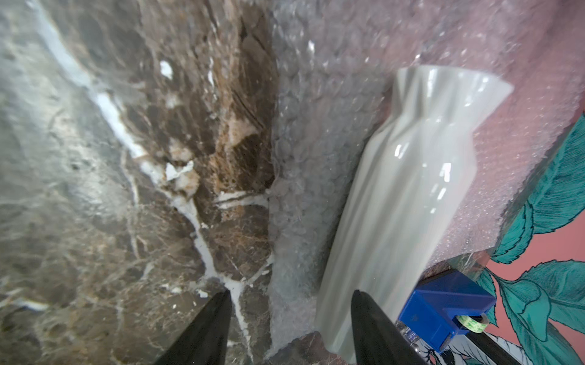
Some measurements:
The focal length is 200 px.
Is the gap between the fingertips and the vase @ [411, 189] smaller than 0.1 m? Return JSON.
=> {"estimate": true}
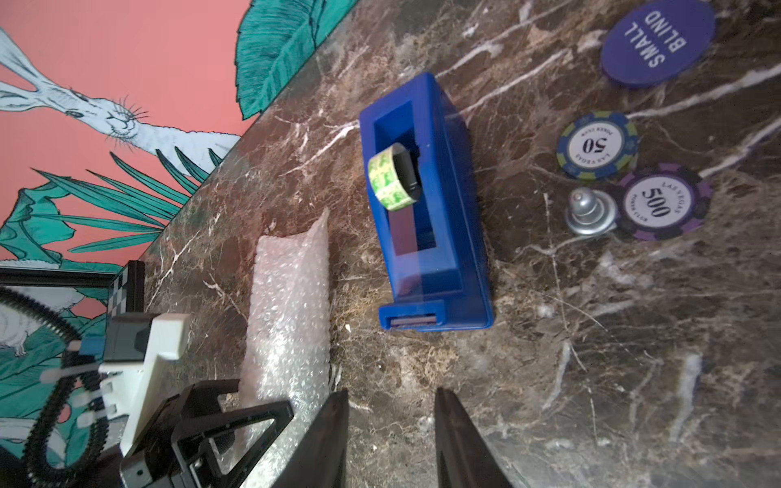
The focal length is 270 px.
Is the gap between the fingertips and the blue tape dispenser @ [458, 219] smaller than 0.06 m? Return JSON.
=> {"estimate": false}
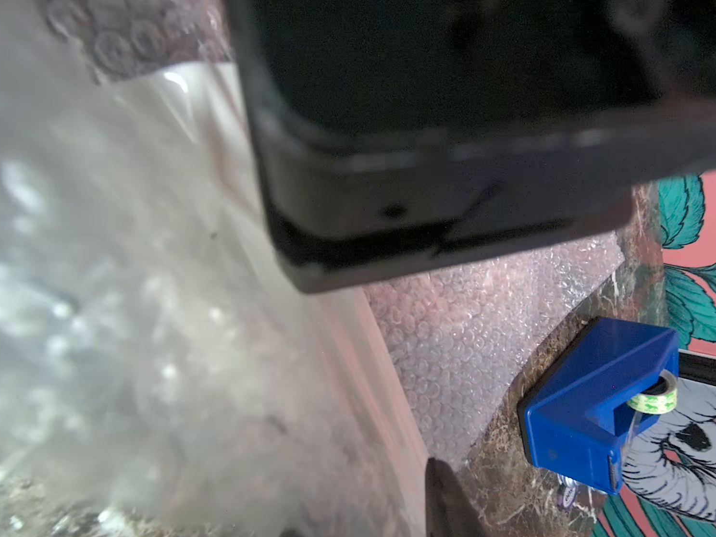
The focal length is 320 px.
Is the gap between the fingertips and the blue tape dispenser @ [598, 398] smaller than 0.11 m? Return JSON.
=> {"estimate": false}
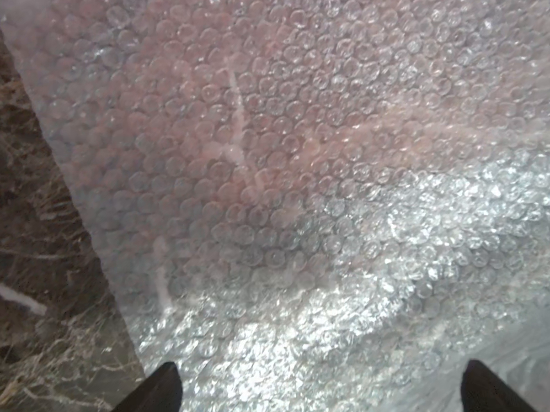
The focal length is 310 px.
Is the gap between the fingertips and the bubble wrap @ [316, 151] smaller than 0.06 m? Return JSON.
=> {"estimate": false}
